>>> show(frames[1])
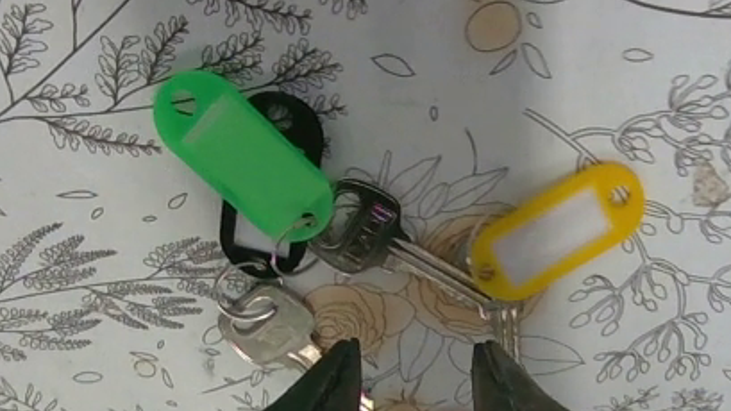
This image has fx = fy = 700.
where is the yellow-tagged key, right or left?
right
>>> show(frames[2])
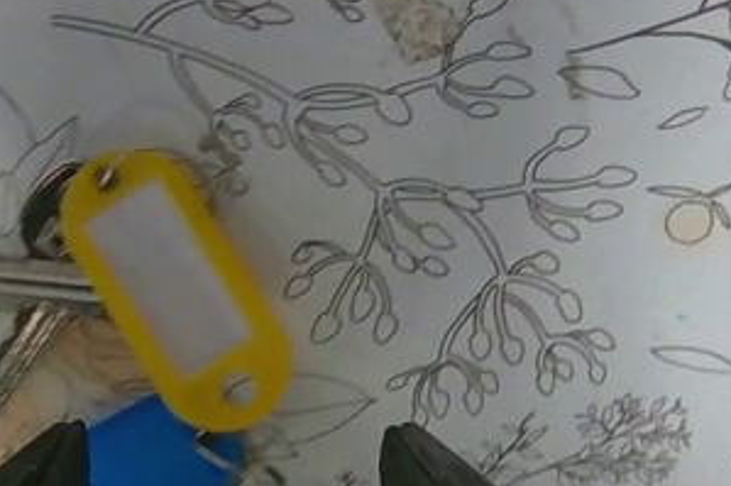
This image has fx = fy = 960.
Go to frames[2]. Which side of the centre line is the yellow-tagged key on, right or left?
left
